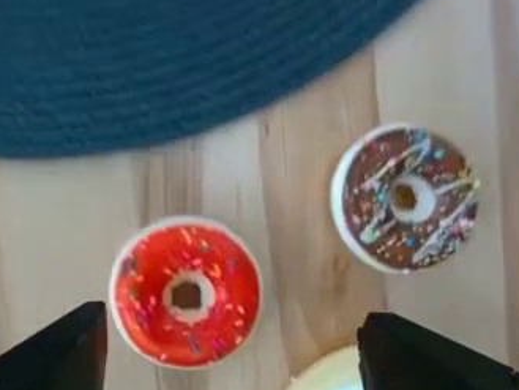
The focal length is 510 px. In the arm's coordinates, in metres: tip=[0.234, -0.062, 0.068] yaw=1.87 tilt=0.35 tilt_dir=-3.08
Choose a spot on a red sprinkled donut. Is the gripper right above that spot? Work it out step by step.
Red sprinkled donut: pixel (188, 292)
Going straight down, the gripper lands at: (211, 298)
Offset right in the image ≈ -0.006 m
Offset up in the image ≈ 0.001 m
Image right, in the arm's axes = (cos(yaw), sin(yaw)) = (cos(1.87), sin(1.87)) = (-0.295, 0.956)
Image up, in the arm's axes = (-sin(yaw), cos(yaw)) = (-0.956, -0.295)
Move = offset right * image right + offset up * image up = -0.006 * (-0.295, 0.956) + 0.001 * (-0.956, -0.295) = (0.001, -0.006) m
Goal = tip + move = (0.234, -0.062) + (0.001, -0.006) = (0.235, -0.068) m
Length of the move = sqrt(0.001^2 + (-0.006)^2) = 0.006 m
Lined up (within 0.02 m)? 0.006 < 0.02, so yes
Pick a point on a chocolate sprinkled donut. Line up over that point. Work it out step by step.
Chocolate sprinkled donut: pixel (409, 198)
Going straight down, the gripper lands at: (211, 298)
Offset right in the image ≈ 0.067 m
Offset up in the image ≈ 0.032 m
Image right, in the arm's axes = (cos(yaw), sin(yaw)) = (cos(1.87), sin(1.87)) = (-0.295, 0.956)
Image up, in the arm's axes = (-sin(yaw), cos(yaw)) = (-0.956, -0.295)
Move = offset right * image right + offset up * image up = 0.067 * (-0.295, 0.956) + 0.032 * (-0.956, -0.295) = (-0.050, 0.055) m
Goal = tip + move = (0.234, -0.062) + (-0.050, 0.055) = (0.184, -0.007) m
Length of the move = sqrt((-0.050)^2 + 0.055^2) = 0.074 m
Already lined up (within 0.02 m)? 0.074 >= 0.02, so no
